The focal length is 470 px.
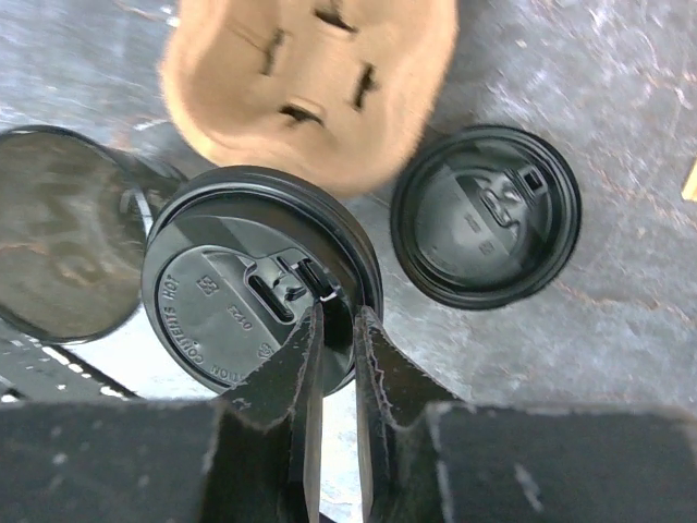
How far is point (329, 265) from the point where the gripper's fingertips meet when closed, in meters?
0.018

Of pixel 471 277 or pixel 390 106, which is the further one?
pixel 471 277

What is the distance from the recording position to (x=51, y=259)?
19.4cm

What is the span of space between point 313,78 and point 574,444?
216 millimetres

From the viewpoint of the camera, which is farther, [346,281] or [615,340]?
[615,340]

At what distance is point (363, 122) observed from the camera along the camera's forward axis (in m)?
0.216

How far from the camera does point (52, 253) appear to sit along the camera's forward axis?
0.637 ft

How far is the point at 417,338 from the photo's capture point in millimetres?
281

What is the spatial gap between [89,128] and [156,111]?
4.2 cm

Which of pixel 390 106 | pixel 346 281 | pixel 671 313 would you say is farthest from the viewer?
pixel 671 313

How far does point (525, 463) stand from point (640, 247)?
27.5 cm

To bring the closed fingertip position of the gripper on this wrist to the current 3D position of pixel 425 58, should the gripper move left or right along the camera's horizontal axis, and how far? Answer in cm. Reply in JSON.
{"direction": "right", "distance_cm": 3.2}

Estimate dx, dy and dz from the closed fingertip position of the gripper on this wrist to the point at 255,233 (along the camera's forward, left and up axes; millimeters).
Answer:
(-5, 26, 26)

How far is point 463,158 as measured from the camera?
24.0 centimetres

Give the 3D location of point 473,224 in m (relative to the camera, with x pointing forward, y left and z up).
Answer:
(0.248, -0.066, 0.019)

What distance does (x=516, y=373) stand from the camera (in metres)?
0.280

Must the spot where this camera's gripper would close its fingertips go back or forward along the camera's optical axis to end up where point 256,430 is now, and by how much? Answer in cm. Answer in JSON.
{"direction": "back", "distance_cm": 10.8}

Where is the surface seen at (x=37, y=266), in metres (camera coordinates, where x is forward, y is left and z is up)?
(0.193, 0.129, -0.002)

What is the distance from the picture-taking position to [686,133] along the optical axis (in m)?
0.247

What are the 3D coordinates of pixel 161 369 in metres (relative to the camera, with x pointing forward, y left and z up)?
(0.299, 0.119, -0.069)

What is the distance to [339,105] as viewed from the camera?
8.78 inches

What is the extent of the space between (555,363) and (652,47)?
0.580ft

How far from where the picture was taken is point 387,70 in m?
0.197

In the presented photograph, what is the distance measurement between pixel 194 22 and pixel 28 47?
151mm

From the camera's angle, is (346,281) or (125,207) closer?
(346,281)

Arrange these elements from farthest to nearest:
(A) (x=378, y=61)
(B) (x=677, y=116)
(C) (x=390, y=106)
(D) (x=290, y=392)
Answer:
(B) (x=677, y=116), (A) (x=378, y=61), (C) (x=390, y=106), (D) (x=290, y=392)

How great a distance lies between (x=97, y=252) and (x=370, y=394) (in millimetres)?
162
